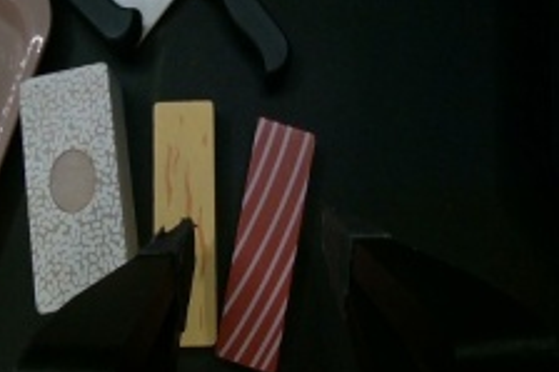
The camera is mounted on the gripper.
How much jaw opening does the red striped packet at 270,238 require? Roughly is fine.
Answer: 26 mm
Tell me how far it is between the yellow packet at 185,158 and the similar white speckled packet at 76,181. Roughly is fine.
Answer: 46 mm
